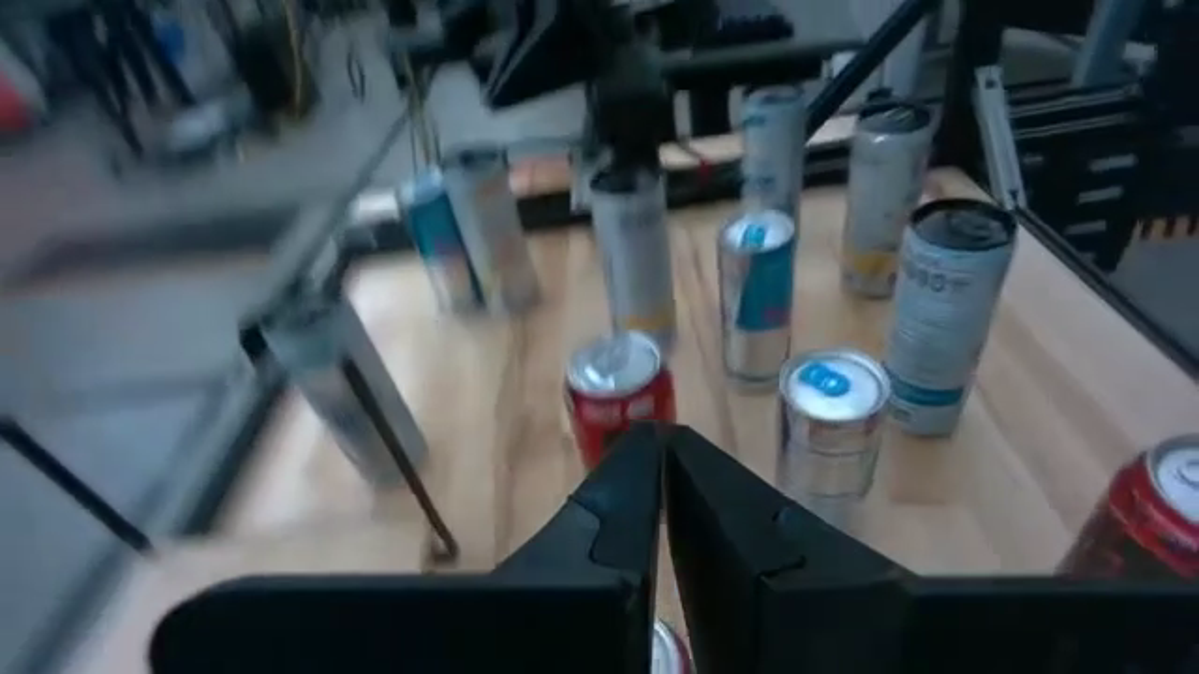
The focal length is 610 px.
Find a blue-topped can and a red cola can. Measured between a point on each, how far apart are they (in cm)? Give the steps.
Blue-topped can: pixel (755, 261), depth: about 40.1 cm
Red cola can: pixel (1138, 536), depth: about 24.9 cm
Offset in the image plane: about 18.1 cm
Depth offset = 40.1 - 24.9 = 15.2 cm
Straight-line distance = sqrt(offset in the image plane^2 + depth offset^2) = sqrt(18.1^2 + 15.2^2) = 23.6 cm
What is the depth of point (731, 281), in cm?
42.0
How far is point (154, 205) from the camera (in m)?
3.373
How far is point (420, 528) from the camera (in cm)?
38.0
